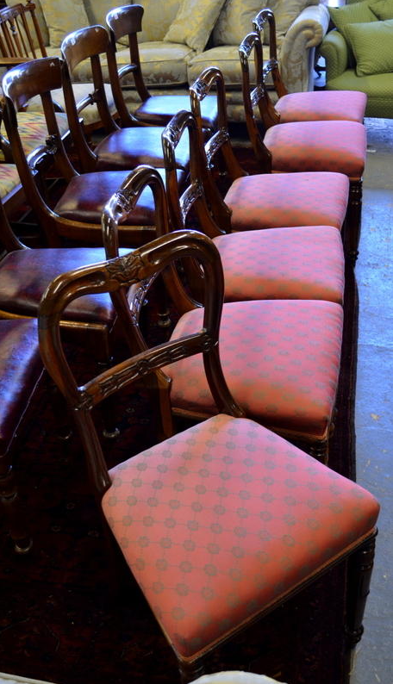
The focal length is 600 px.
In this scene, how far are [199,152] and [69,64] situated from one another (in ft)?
2.44

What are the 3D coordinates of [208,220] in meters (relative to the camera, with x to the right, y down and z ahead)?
(0.03, -0.33, 1.61)

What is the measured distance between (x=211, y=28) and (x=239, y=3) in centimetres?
20

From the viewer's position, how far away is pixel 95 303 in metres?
1.43

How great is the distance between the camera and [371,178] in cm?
283

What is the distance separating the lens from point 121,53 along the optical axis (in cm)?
353

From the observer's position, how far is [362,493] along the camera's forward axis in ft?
3.18

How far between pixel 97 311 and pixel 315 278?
1.74 feet

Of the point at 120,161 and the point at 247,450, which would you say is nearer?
the point at 247,450

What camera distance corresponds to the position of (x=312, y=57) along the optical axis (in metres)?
3.24

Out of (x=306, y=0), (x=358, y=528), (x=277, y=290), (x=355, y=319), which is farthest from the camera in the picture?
(x=306, y=0)

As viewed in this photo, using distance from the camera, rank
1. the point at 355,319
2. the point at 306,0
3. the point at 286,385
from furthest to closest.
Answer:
the point at 306,0 > the point at 355,319 > the point at 286,385

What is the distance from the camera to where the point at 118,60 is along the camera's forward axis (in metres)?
3.50

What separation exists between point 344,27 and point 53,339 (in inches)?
120

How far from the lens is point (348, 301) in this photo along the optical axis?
6.75ft

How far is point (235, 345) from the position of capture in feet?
4.10

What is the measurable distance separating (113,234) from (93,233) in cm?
83

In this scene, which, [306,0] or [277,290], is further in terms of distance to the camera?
[306,0]

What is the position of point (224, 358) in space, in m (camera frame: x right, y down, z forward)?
(0.06, 0.03, 1.23)

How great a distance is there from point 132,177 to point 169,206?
24cm

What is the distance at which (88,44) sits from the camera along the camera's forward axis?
2.05m

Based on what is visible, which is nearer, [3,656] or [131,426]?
[3,656]

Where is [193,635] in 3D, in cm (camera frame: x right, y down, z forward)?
(0, 40, 82)
